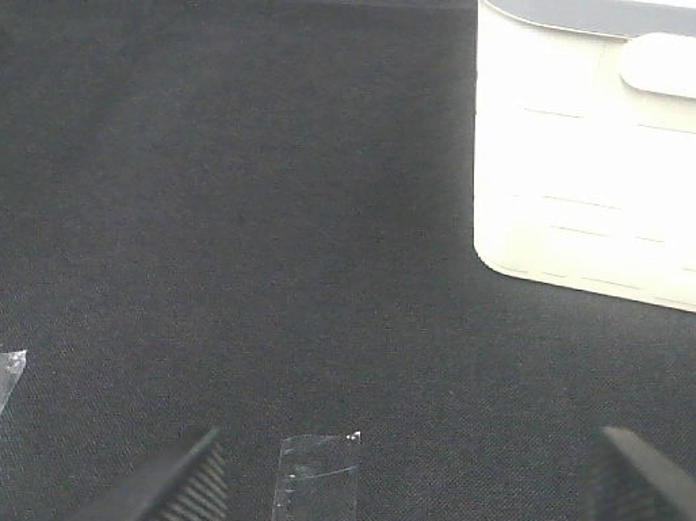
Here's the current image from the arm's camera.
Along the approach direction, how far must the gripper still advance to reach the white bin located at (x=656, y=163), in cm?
roughly 24.2 cm
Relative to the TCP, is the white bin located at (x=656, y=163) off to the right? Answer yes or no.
yes
